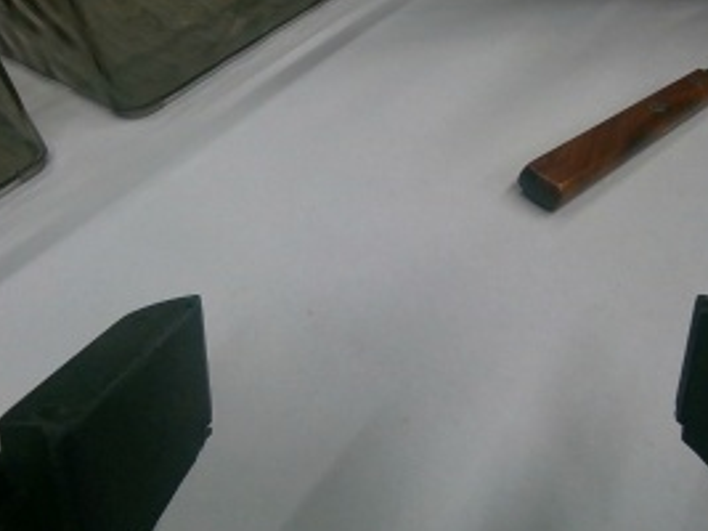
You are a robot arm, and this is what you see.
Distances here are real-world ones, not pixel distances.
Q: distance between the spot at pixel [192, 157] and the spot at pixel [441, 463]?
roughly 12.9 centimeters
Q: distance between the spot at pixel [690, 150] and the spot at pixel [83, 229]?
roughly 20.1 centimeters
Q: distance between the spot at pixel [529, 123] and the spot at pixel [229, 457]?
roughly 15.3 centimeters
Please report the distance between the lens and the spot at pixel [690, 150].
The spot at pixel [690, 150] sits about 19.5 centimeters away.
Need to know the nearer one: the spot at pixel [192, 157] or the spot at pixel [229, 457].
The spot at pixel [229, 457] sits closer.
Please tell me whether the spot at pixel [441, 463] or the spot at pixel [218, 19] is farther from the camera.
The more distant is the spot at pixel [218, 19].
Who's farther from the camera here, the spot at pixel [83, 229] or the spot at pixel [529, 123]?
The spot at pixel [529, 123] is the farther one.
